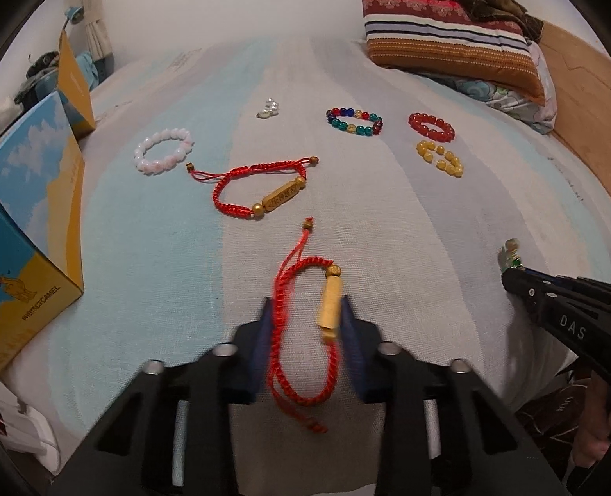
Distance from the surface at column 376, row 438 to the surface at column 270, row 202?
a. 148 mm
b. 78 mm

a.

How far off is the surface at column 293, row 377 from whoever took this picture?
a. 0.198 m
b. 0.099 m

b.

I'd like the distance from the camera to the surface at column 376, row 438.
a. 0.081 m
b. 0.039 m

a.

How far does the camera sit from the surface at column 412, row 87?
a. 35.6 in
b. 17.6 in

b.

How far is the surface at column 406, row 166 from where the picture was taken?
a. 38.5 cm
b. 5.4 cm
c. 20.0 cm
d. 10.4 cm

c.

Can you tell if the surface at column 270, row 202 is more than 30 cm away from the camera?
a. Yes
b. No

b.

